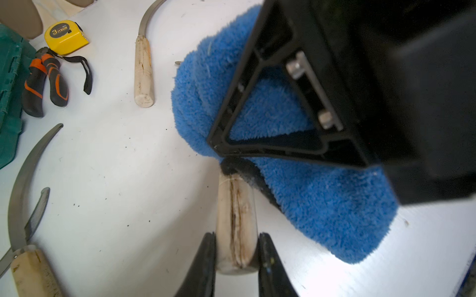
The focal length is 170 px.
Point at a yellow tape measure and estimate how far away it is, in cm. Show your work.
Pixel: (65, 38)
Edges: (48, 45), (80, 28)
Span in the image = sqrt((80 - 48)**2 + (45 - 28)**2) = 36 px
Real span ~ 6.0 cm
Distance from the camera = focal length * real span / span in the image = 170 * 6.0 / 36 = 28.3 cm
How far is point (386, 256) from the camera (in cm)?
15.0
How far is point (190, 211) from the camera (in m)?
0.182
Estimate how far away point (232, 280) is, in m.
0.151
